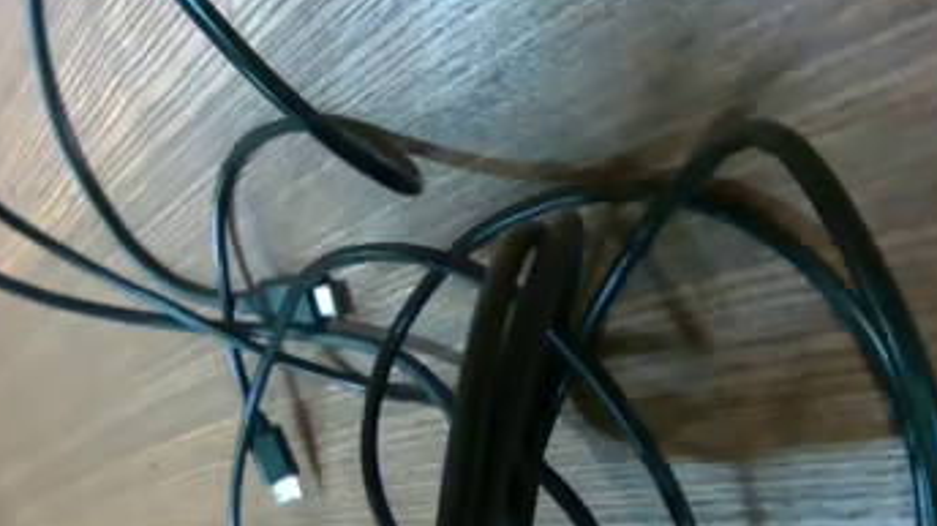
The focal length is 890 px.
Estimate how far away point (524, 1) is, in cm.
14.8
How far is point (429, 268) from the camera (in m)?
0.186
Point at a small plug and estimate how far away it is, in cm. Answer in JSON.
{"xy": [279, 472], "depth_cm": 26.1}
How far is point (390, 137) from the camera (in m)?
0.182
